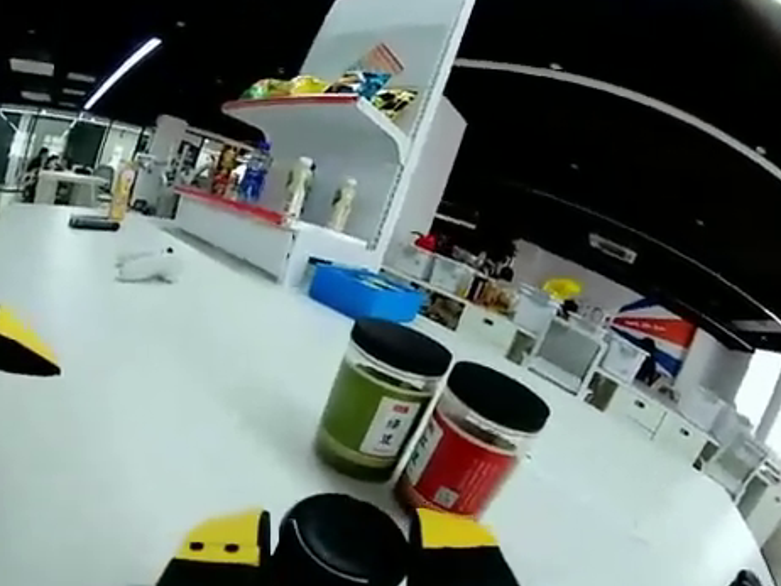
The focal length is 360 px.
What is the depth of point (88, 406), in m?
0.243
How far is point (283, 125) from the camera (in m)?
1.097
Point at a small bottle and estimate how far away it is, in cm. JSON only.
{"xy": [322, 585], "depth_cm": 7.7}
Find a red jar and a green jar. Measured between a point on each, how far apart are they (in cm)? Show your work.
Red jar: pixel (472, 441), depth ≈ 22.6 cm
Green jar: pixel (376, 401), depth ≈ 26.3 cm
Gap in the image plane ≈ 6.8 cm
Depth gap = 26.3 − 22.6 = 3.7 cm
Total distance = √(gap in the image plane² + depth gap²) = √(6.8² + 3.7²) = 7.7 cm
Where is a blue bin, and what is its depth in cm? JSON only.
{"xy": [364, 293], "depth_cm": 79.0}
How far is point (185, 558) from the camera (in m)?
0.067
